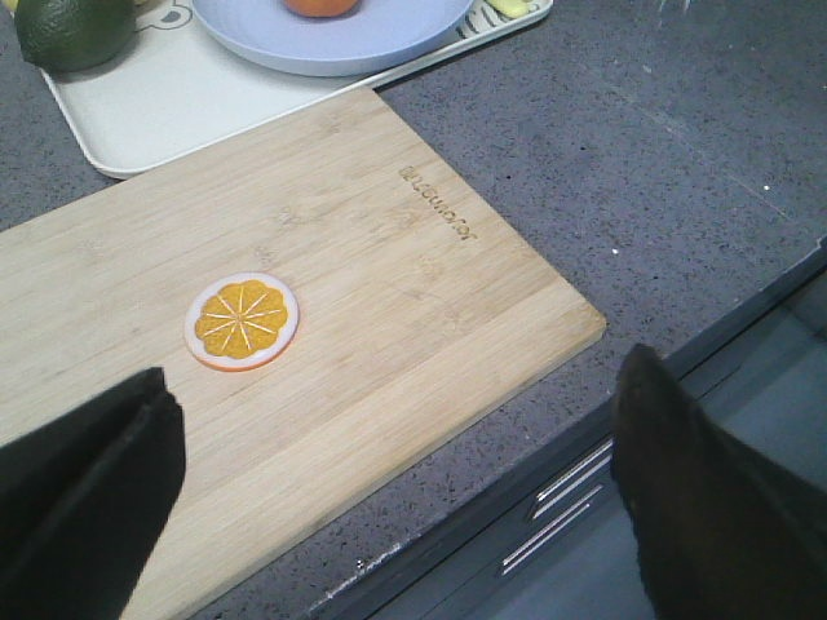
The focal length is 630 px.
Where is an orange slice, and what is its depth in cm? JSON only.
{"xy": [242, 319], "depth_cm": 32.6}
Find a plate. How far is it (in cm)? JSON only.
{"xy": [383, 32], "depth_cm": 49.8}
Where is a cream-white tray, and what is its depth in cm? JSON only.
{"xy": [176, 93], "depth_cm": 45.6}
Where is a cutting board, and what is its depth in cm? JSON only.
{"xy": [434, 315], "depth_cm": 33.3}
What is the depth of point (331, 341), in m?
0.323
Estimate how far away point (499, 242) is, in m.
0.358
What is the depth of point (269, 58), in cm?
44.8
